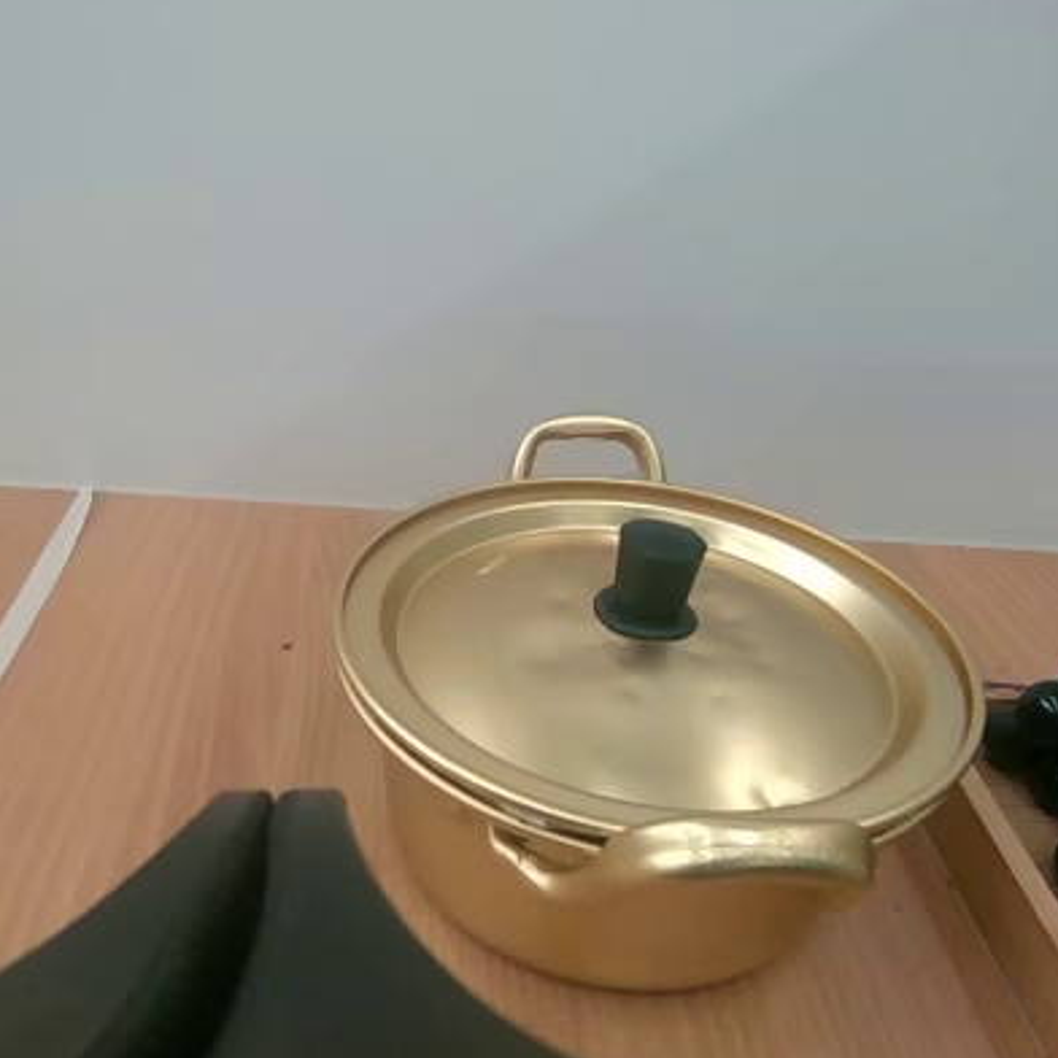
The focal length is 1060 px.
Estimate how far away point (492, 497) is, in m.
0.35
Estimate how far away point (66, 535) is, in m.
0.47
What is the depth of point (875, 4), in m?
0.39
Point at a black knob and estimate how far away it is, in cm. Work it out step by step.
Position in the image: (651, 584)
Edge pixels: (642, 639), (657, 519)
Span in pixels = sqrt((657 - 642)^2 + (639 - 519)^2) = 121 px
Actual span: about 3.3 cm
Distance from the camera = focal length * actual span / span in pixels = 1060 * 3.3 / 121 = 28.9 cm
